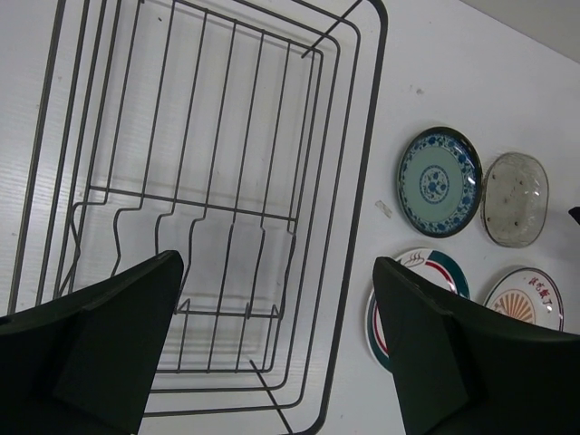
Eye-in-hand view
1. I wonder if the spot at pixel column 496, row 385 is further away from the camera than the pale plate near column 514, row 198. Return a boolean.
False
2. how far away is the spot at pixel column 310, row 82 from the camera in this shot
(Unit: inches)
16.4in.
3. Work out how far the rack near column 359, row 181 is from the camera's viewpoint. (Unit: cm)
33.4cm.
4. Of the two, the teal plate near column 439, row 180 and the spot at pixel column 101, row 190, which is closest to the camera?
The spot at pixel column 101, row 190.
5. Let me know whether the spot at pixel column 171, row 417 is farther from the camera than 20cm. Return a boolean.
True
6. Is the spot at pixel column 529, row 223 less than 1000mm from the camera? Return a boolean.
True
